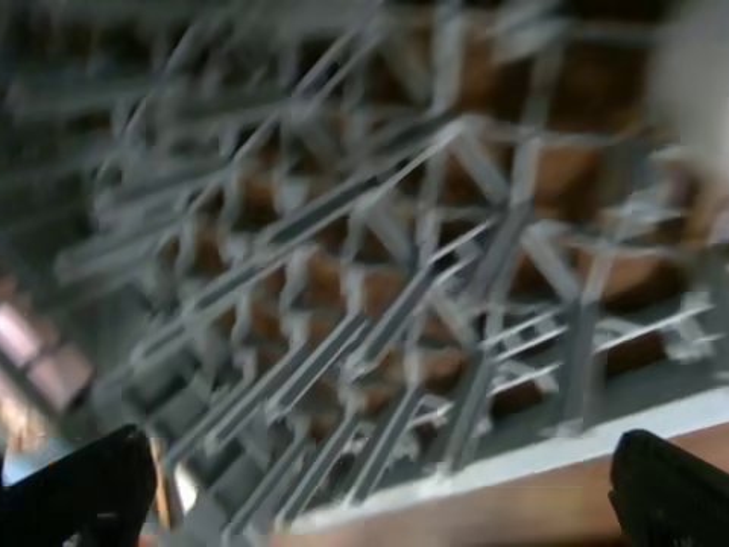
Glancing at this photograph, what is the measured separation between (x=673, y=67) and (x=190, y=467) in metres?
0.34

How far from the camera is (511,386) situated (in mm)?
246

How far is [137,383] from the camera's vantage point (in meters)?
0.34

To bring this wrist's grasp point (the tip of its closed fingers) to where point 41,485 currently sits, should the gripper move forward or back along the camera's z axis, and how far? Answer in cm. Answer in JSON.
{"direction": "back", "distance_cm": 2.6}

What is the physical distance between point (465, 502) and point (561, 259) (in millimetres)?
193

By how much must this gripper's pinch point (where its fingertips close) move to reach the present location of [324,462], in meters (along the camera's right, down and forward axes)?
(-0.026, 0.071, 0.182)

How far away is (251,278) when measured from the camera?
0.23 meters

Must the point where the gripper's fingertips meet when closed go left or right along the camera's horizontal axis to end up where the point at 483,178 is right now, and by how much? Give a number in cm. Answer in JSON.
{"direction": "right", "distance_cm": 4.7}

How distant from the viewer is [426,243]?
0.23 meters

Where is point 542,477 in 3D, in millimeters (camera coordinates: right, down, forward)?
(105, 120, 285)

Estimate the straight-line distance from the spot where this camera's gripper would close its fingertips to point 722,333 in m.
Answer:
0.12

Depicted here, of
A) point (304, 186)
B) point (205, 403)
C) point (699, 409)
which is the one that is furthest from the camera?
point (205, 403)

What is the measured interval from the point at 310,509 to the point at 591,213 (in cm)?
27.3

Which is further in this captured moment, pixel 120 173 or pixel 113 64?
pixel 120 173

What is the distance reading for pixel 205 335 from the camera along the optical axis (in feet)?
1.12

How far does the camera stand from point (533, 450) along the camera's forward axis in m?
0.24

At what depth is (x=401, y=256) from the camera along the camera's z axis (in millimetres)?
241

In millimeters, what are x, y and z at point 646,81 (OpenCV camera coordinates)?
(102, -69, 172)

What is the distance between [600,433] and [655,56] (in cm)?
15.7

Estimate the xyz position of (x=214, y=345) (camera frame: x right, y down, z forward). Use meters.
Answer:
(-0.103, 0.050, 0.346)

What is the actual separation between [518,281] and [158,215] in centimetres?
20.9

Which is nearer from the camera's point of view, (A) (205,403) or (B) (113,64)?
(B) (113,64)

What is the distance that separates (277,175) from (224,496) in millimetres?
229

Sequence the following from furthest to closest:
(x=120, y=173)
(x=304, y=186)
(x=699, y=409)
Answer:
(x=120, y=173), (x=304, y=186), (x=699, y=409)

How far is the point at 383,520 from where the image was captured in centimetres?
36.7

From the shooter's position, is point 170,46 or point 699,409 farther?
point 170,46

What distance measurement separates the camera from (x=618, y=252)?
19.5 centimetres
